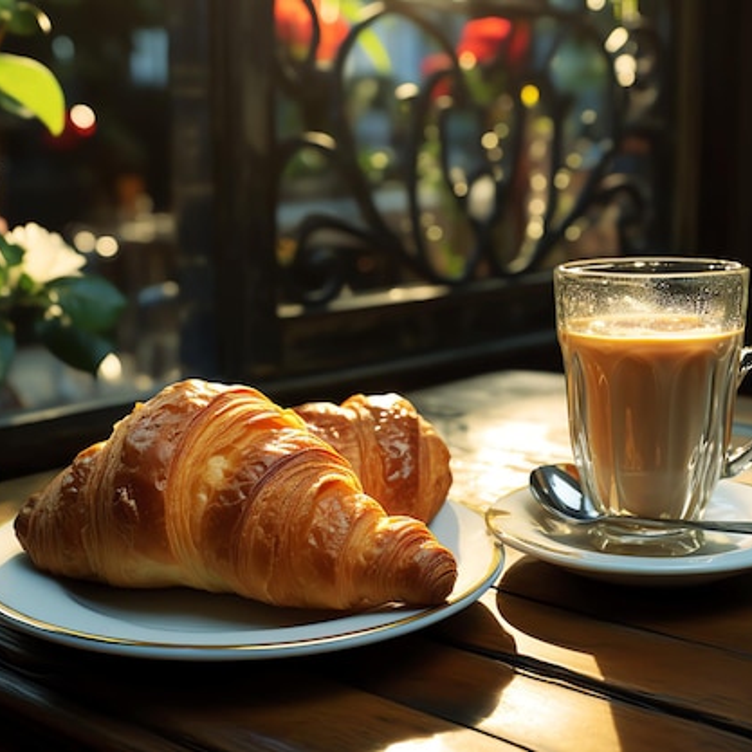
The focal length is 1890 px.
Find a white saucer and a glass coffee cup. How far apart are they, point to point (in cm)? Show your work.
White saucer: pixel (211, 610), depth: about 72.0 cm
Glass coffee cup: pixel (662, 379), depth: about 81.6 cm
Difference in the image plane: about 20.3 cm
Depth difference = 81.6 - 72.0 = 9.6 cm
Total distance = sqrt(difference in the image plane^2 + depth difference^2) = sqrt(20.3^2 + 9.6^2) = 22.5 cm
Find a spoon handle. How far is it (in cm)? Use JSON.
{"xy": [713, 525], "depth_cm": 76.7}
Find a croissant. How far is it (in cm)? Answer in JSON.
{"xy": [228, 509], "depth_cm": 70.5}
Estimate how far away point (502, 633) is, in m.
0.729
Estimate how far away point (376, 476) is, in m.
0.800
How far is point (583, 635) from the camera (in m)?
0.727
